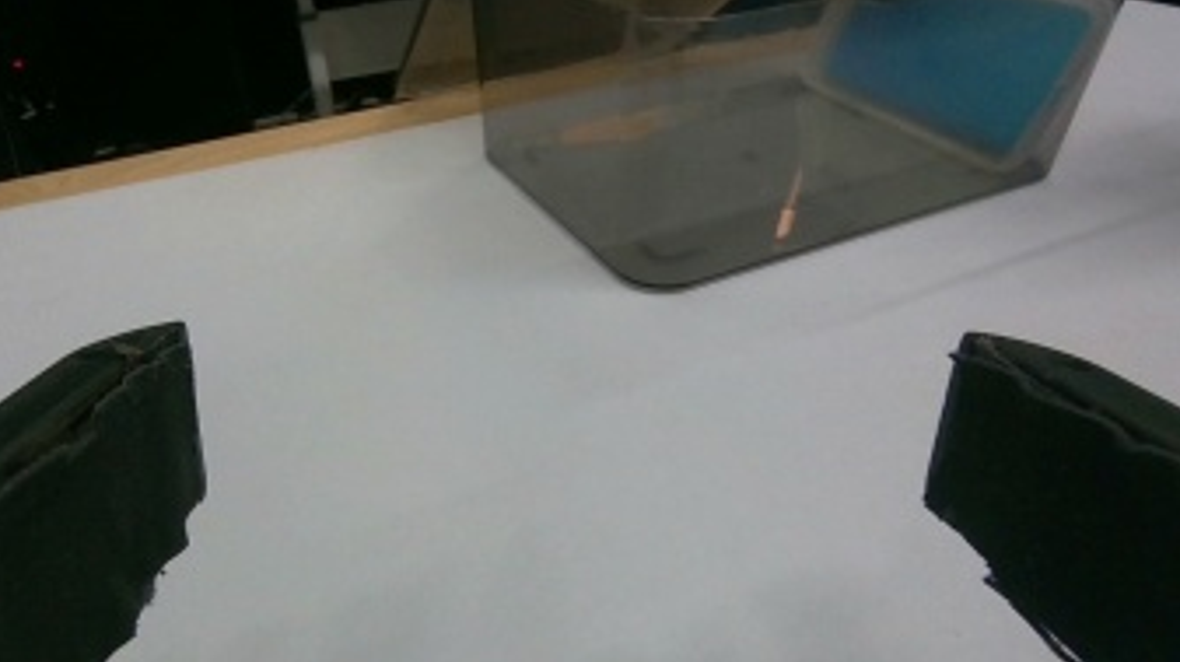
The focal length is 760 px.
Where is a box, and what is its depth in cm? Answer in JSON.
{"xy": [786, 75], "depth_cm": 24.7}
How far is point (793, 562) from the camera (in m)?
0.187
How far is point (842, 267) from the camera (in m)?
0.292
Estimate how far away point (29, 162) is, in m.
1.366
